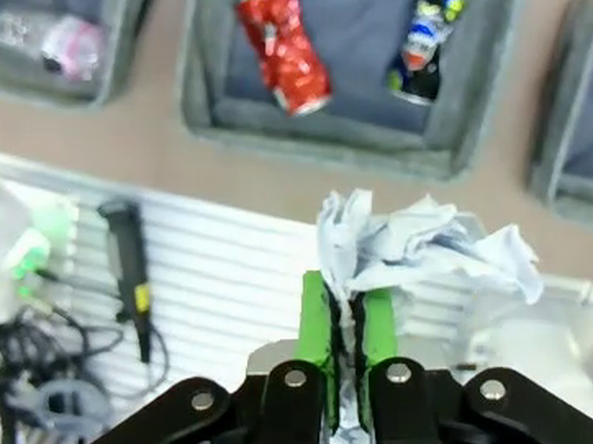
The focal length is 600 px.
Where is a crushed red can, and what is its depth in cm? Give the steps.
Pixel: (295, 76)
Edge pixels: (259, 58), (307, 39)
Size in the image = sqrt((307 - 259)^2 + (58 - 39)^2) = 52 px
True size: about 4.8 cm
Distance = focal length * true size / size in the image = 600 * 4.8 / 52 = 55.4 cm
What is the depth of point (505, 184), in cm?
63.9
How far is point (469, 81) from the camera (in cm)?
59.0
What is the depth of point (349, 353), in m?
0.130
